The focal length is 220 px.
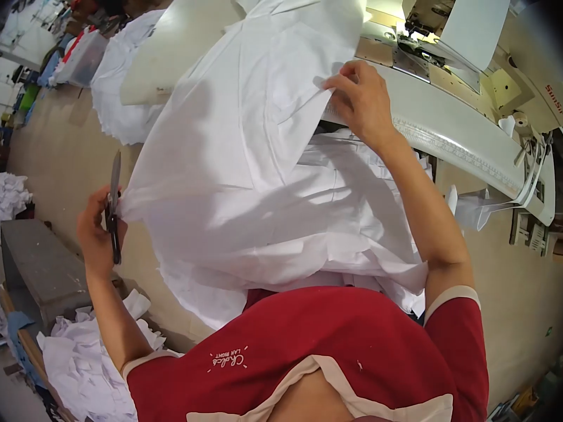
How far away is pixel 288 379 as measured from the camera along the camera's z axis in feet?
0.528

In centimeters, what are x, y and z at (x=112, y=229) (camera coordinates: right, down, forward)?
(-19.6, 2.1, 19.6)

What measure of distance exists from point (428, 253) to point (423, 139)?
18.0cm

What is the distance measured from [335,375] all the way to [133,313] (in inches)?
47.02

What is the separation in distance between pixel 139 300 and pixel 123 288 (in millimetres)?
257

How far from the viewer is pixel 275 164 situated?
303 mm

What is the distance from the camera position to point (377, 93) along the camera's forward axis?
240 mm

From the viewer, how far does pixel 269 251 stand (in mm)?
298

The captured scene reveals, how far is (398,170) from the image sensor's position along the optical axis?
0.260 metres

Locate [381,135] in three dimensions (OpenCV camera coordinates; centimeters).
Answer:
(13.2, -9.9, 25.3)

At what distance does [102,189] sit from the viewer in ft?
0.608

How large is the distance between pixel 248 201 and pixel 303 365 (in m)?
0.300

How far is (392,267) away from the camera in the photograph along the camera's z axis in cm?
24.3

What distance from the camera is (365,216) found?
1.086ft

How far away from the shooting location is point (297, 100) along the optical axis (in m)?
0.296

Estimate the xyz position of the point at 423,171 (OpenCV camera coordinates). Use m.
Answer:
(0.199, -0.056, 0.254)

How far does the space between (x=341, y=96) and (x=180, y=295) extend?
598 millimetres

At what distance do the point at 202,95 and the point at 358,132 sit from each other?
0.216m
